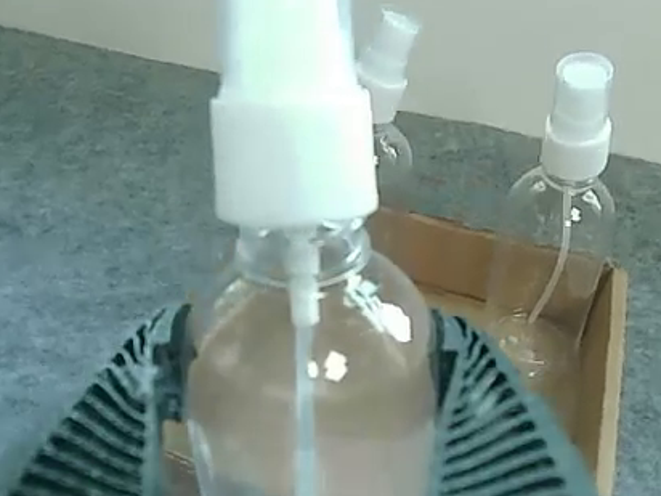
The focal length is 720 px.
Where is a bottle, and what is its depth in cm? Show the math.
Position in the image: (557, 235)
Endpoints: (501, 222), (612, 247)
Size in pixels = √((612 − 501)² + (247 − 222)²) = 114 px
Actual size ≈ 4.2 cm
Depth = focal length × actual size ÷ size in pixels = 720 × 4.2 ÷ 114 = 26.5 cm
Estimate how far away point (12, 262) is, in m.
0.361
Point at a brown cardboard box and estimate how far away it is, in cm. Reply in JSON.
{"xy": [446, 256], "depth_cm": 33.9}
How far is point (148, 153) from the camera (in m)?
0.436
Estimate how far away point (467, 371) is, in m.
0.104
